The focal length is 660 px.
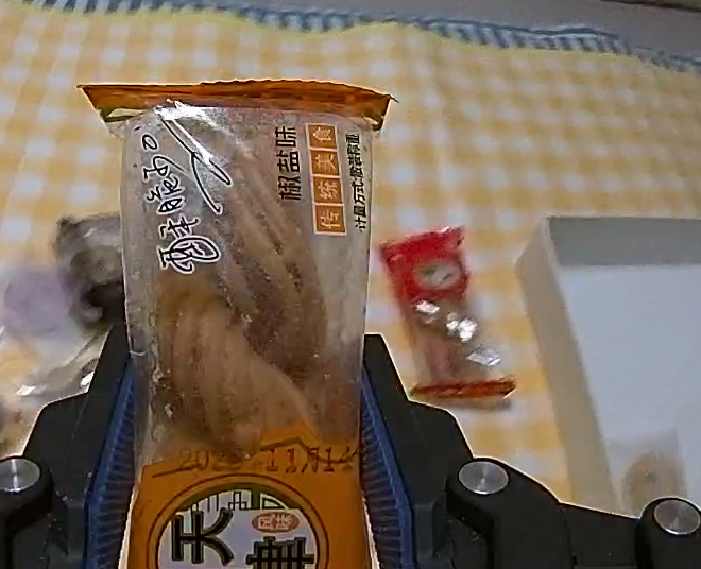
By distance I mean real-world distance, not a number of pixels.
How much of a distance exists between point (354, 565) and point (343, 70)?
53.5cm

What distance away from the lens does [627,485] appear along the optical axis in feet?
1.277

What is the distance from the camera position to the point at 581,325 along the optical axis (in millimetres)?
461

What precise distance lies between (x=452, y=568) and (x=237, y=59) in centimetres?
54.7

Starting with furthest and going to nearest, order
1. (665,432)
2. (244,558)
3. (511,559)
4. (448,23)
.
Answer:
(448,23) > (665,432) > (244,558) > (511,559)

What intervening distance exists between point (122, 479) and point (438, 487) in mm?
44

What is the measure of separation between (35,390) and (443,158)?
353 millimetres

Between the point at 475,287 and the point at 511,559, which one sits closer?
the point at 511,559

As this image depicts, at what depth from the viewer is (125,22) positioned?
1.838ft

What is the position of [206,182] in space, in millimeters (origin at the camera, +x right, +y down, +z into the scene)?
(-22, -16, 102)

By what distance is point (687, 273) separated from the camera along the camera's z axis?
51.5 centimetres

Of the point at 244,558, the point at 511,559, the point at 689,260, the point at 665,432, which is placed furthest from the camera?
the point at 689,260

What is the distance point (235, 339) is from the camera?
0.332 feet

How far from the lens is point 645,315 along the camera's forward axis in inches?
18.85

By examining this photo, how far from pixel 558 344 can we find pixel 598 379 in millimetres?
50

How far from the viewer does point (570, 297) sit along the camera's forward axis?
47.6cm

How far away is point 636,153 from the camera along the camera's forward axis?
59.6 centimetres

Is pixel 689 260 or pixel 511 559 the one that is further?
pixel 689 260

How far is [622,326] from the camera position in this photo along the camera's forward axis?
46.7cm

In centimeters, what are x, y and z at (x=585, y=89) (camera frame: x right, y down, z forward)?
(24.4, -18.7, 64.0)

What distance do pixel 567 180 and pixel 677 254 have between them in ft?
0.374

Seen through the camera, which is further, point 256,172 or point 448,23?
point 448,23

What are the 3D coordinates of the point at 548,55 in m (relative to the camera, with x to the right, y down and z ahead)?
(0.214, -0.230, 0.662)
